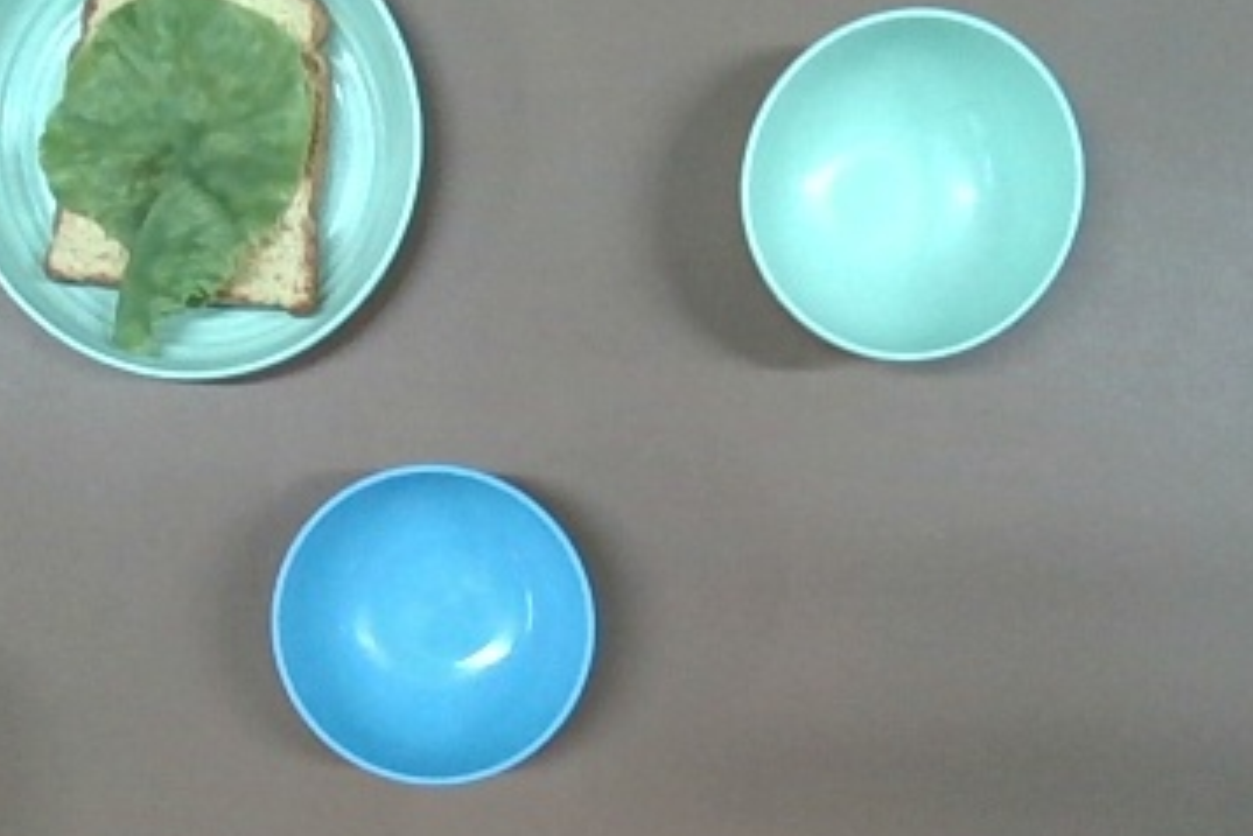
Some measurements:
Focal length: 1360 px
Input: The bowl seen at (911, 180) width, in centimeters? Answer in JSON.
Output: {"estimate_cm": 13.4}
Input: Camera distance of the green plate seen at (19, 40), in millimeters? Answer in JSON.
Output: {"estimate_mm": 572}
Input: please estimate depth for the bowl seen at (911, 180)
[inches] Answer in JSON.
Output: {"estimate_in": 22.7}
